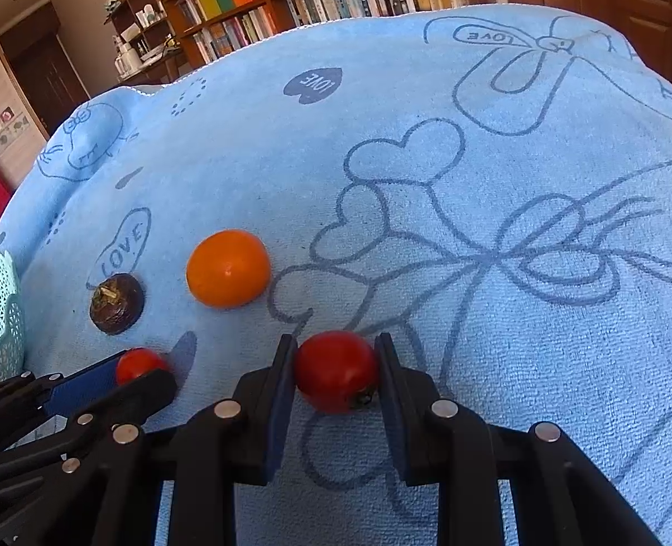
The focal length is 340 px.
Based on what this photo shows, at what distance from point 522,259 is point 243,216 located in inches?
6.24

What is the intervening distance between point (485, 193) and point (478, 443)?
130 millimetres

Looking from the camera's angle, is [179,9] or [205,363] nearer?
[205,363]

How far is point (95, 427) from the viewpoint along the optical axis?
9.3 centimetres

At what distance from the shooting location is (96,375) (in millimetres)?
133

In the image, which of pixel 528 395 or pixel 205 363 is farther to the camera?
pixel 205 363

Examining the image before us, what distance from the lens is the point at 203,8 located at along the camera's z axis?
4.314 feet

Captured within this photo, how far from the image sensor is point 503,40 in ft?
0.86

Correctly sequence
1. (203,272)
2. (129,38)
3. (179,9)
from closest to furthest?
(203,272), (179,9), (129,38)

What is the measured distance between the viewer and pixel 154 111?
16.30 inches

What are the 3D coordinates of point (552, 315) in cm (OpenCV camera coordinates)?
(8.5, 1.8, 11.6)

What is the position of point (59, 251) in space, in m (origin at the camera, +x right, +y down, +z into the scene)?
(-0.281, -0.017, 0.266)

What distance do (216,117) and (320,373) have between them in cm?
31.3

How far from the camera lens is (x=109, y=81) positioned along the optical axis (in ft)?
9.81

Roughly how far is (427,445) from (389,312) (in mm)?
73

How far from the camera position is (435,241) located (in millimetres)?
152

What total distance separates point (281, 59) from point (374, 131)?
0.23 m

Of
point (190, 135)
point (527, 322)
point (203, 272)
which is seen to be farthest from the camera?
point (190, 135)

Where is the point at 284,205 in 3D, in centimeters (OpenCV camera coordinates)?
(-3.0, -4.0, 19.8)

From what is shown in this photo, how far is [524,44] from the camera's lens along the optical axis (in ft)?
0.83

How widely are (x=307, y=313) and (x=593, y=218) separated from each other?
146 millimetres

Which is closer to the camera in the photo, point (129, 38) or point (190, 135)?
point (190, 135)

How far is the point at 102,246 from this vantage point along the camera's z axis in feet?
0.79
